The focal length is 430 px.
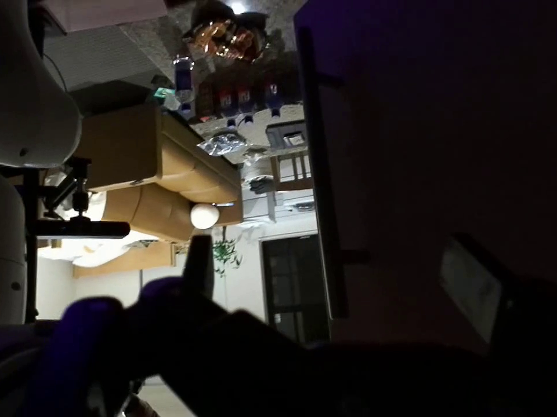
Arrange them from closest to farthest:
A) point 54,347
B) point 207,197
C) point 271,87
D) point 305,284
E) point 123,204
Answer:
point 54,347, point 271,87, point 123,204, point 207,197, point 305,284

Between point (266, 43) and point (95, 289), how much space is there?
18.050ft

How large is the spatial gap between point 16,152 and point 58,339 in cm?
45.1

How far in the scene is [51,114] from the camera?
476 mm

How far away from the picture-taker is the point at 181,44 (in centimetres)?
131.8

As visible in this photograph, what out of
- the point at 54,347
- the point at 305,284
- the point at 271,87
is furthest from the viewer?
the point at 305,284

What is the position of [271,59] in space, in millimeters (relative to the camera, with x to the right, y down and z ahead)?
(-26, -510, 1460)

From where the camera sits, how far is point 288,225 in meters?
5.44

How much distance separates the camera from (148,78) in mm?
3014

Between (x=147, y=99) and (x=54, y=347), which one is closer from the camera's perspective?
(x=54, y=347)

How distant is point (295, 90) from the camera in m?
1.52

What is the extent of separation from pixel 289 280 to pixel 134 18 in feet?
15.57

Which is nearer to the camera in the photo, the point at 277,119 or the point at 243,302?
the point at 277,119

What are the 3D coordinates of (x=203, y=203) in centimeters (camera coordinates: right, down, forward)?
(-86.5, -5.6, 483.0)

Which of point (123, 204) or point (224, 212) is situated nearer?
point (123, 204)

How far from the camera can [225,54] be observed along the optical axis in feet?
4.32

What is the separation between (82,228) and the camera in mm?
744

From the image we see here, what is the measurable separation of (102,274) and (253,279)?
2234mm

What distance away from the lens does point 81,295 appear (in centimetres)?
594.2

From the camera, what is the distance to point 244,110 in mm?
1508

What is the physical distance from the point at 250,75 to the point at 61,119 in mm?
1121

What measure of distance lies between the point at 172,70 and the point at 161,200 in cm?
293.7

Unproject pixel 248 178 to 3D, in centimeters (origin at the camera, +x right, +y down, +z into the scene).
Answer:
(-33.5, -33.1, 460.4)
